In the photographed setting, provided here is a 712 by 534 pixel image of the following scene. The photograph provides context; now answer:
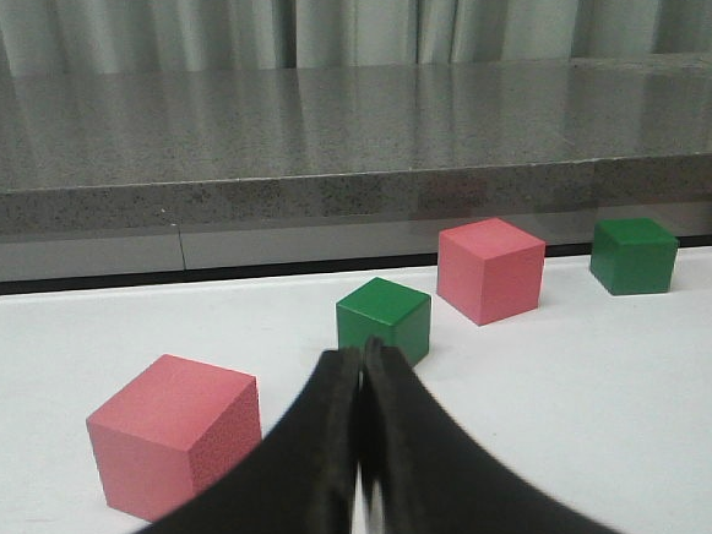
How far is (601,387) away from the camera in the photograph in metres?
0.402

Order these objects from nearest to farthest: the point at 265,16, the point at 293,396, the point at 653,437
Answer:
1. the point at 653,437
2. the point at 293,396
3. the point at 265,16

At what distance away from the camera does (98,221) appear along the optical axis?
0.506 metres

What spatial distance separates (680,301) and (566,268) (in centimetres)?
9.4

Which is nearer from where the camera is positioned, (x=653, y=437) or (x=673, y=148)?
(x=653, y=437)

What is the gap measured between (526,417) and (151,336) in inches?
11.00

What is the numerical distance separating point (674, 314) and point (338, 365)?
1.481 ft

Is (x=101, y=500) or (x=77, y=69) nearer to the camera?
(x=101, y=500)

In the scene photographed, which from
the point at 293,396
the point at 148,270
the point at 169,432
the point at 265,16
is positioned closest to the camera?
the point at 169,432

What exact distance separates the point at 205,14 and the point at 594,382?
88.6 centimetres

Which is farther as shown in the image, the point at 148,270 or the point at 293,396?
the point at 148,270

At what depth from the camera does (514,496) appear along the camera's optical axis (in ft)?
0.210

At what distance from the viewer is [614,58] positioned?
100.5cm

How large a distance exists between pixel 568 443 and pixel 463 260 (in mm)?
157

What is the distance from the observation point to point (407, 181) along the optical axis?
51.5cm

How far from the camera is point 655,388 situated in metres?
0.399

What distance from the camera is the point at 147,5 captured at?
101.5 centimetres

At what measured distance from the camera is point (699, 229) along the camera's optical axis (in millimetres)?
568

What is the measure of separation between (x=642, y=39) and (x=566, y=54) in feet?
0.435

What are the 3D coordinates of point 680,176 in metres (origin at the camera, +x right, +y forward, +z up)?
(0.287, 0.535, 0.080)

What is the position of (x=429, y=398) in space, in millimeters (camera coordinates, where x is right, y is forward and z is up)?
(11, 91, -20)

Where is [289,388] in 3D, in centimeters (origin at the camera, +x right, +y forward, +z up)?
(-4.4, 40.8, -8.2)

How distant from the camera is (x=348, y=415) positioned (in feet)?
0.292
